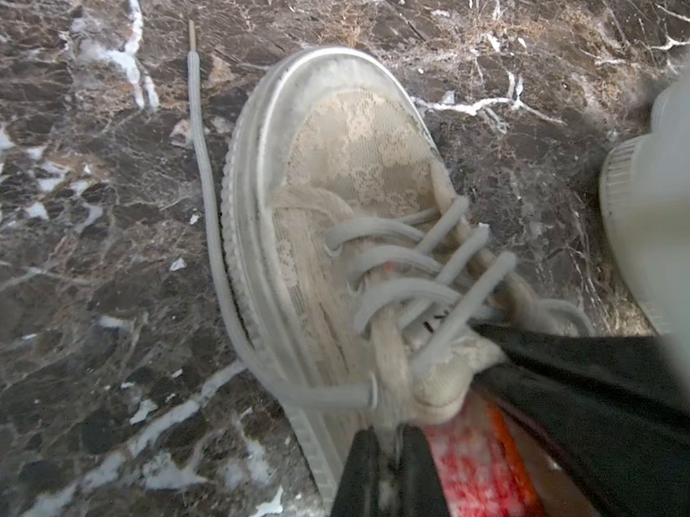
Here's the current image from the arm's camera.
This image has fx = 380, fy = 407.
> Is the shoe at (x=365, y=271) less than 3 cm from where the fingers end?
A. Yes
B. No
B. No
